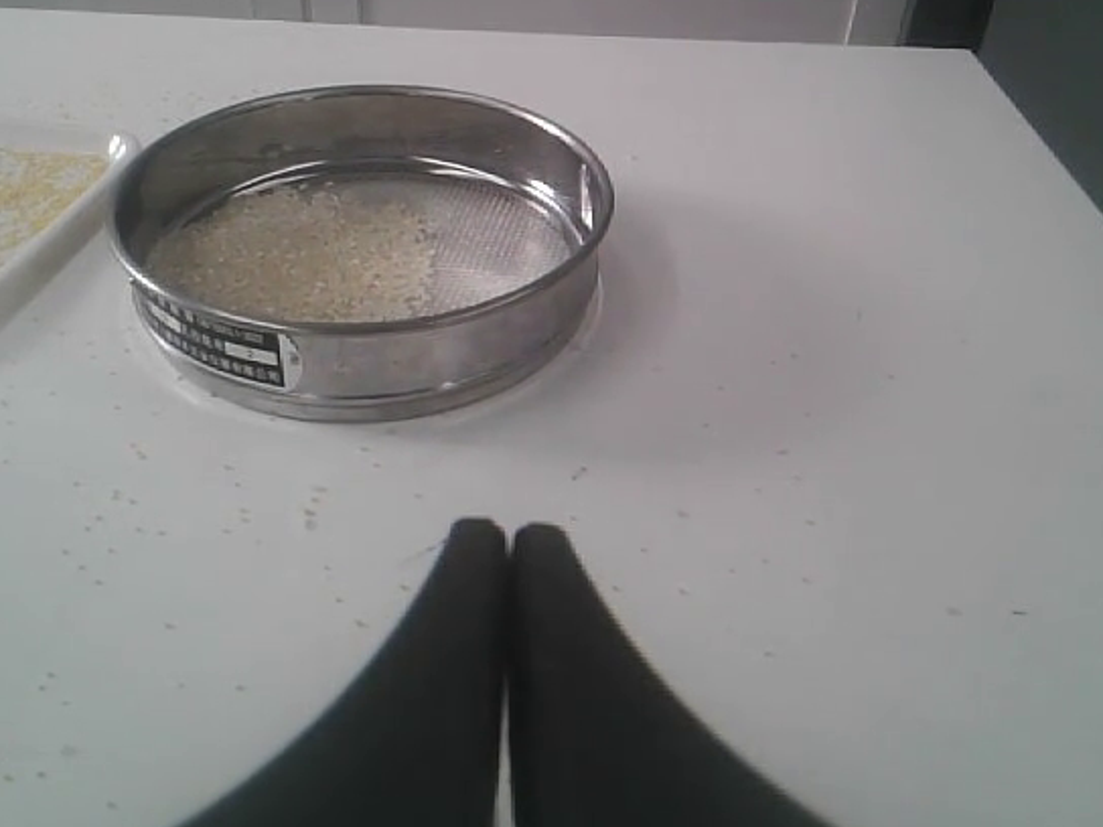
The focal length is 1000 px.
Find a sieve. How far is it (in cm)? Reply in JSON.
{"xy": [426, 223], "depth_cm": 47.2}
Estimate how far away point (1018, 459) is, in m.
0.353
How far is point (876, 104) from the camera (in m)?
0.600
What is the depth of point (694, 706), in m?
0.274
